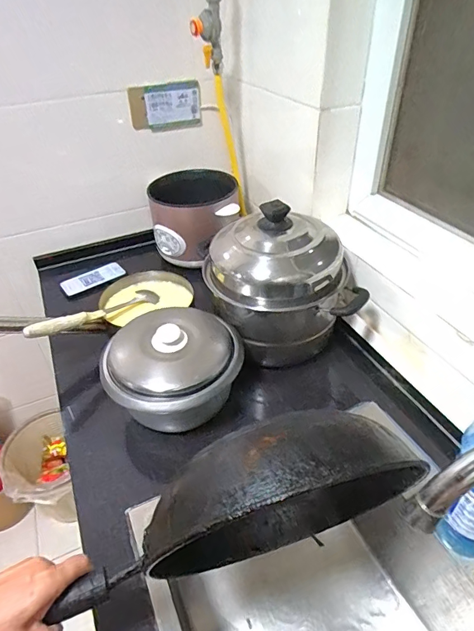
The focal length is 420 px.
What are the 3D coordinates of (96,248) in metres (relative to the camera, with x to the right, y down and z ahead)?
(-0.381, -0.183, 1.136)

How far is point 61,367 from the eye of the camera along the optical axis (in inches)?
34.30

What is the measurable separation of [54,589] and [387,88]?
846 mm

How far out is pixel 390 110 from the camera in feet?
2.450

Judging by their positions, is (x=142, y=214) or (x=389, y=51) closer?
(x=389, y=51)

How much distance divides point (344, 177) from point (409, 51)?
0.784 feet

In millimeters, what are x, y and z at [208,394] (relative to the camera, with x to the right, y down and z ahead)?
(-42, 119, 628)

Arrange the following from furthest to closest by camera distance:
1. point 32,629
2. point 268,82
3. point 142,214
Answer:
point 142,214, point 268,82, point 32,629

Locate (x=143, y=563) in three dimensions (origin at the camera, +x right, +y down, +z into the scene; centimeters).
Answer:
(-9.2, 24.7, 41.5)

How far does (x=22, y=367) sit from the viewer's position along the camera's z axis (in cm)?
148.4

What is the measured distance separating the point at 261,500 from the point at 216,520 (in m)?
0.041

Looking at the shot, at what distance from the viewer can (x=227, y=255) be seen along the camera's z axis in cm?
75.4

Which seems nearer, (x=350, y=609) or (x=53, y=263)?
(x=350, y=609)

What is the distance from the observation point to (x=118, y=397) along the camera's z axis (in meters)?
0.634

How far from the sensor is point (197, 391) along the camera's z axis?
624mm

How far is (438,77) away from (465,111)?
77mm

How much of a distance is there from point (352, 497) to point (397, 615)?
0.838ft

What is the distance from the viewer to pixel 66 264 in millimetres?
1115

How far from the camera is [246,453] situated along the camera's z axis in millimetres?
373

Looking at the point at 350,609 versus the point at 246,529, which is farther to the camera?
the point at 350,609

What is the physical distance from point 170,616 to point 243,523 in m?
0.141

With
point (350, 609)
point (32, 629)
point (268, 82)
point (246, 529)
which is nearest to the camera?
point (32, 629)

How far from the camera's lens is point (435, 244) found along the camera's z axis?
0.762 metres
